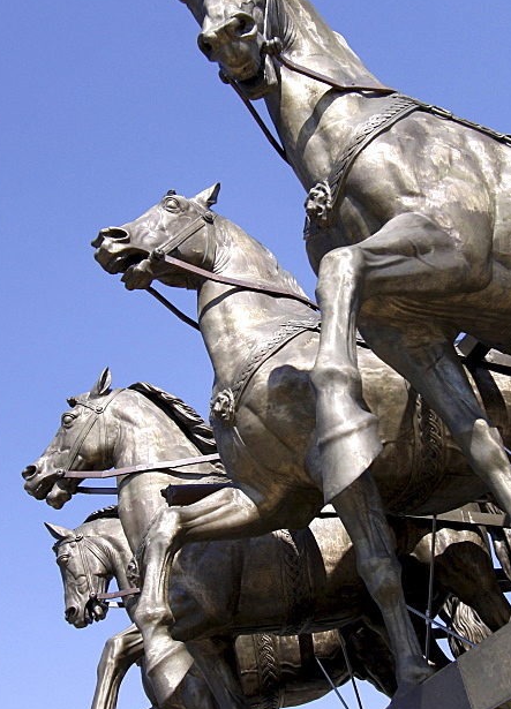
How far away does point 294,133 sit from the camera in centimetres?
644

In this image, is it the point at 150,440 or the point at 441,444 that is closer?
the point at 441,444

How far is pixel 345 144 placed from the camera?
6121mm

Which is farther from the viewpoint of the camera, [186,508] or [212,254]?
[212,254]

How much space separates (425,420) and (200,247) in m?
2.32

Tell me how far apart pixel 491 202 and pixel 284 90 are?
1432 millimetres

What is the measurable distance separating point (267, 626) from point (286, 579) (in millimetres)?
400

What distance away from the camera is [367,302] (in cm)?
554

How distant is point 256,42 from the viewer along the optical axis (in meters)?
6.54

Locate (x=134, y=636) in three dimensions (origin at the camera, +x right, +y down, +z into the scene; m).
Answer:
(-0.99, 2.31, 9.46)

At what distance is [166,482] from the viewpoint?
31.0ft

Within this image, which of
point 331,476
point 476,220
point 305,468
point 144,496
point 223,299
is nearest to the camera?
point 331,476

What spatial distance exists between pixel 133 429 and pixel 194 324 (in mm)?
2303

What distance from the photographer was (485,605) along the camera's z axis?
8.70 meters

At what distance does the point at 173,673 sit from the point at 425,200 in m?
2.92

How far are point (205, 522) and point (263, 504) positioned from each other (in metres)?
0.36

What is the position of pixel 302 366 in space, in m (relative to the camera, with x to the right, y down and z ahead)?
(0.29, 0.07, 7.04)

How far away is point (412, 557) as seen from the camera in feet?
28.8

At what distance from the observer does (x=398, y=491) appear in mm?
7204

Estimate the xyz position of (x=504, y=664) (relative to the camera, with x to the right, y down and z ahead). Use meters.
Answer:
(1.00, 1.25, 4.62)

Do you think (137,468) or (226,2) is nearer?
(226,2)

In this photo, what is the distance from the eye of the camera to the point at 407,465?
280 inches

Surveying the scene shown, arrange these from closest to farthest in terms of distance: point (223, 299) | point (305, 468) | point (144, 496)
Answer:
point (305, 468), point (223, 299), point (144, 496)
